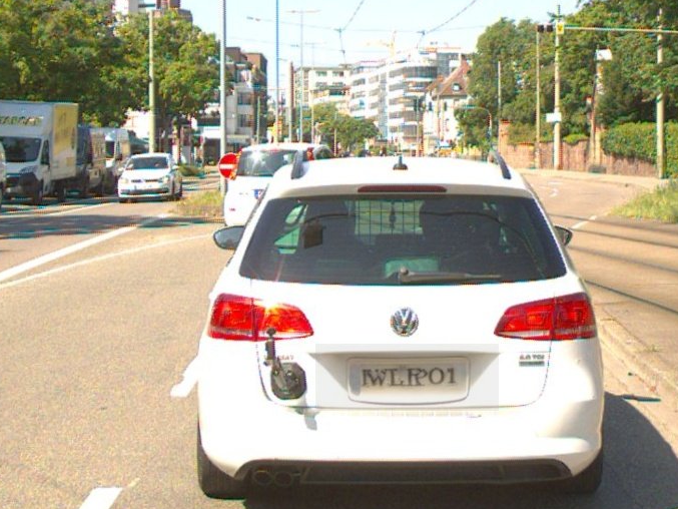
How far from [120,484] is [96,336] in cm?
611

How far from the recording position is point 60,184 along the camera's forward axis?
5476cm

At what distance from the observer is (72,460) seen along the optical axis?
8.17 metres

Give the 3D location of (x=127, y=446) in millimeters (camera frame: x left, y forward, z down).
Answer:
(1110, 8664, 962)

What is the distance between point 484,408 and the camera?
19.3 ft

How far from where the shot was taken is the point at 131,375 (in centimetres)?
1129

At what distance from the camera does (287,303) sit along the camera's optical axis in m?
6.06

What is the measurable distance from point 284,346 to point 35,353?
688 cm

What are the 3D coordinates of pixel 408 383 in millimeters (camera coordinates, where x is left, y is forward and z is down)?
(-255, 5964, 446)

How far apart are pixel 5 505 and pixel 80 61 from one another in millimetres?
52991

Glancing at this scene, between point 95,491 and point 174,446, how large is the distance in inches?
47.6

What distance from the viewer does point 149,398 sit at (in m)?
10.3

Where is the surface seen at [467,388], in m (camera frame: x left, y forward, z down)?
(-0.47, 5.99, 0.47)

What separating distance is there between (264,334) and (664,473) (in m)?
2.61

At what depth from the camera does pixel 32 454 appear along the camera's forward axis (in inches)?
332

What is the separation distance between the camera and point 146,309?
52.3 feet

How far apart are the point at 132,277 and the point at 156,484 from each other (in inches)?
483

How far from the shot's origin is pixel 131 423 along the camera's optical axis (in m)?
9.25
